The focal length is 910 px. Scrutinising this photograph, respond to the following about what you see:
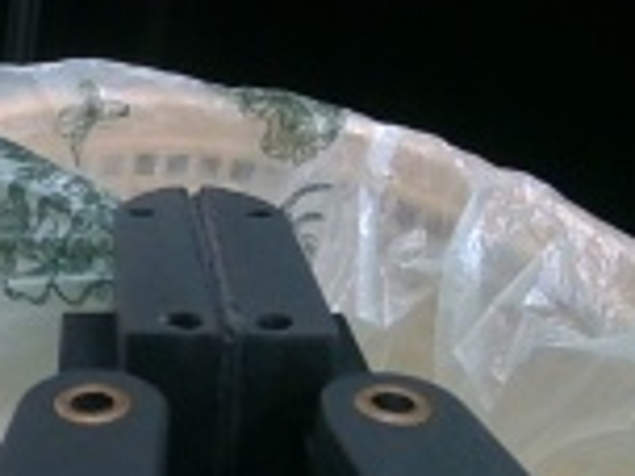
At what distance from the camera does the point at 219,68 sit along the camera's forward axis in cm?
169.2

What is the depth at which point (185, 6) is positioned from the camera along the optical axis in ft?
5.551

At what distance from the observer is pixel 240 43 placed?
164.3 cm

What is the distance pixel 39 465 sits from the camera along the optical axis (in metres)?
0.064

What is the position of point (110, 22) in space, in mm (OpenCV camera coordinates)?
(-404, -420, 1750)

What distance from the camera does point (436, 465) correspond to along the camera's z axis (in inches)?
2.81

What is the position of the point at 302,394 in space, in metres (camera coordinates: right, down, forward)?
(-0.002, 0.015, 0.089)

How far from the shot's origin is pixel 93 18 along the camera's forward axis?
1763 millimetres

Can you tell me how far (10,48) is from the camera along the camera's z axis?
1749 millimetres

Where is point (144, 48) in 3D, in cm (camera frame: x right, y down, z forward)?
(-33.6, -36.7, 174.0)

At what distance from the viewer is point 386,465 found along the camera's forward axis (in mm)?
71

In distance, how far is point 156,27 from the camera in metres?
1.715
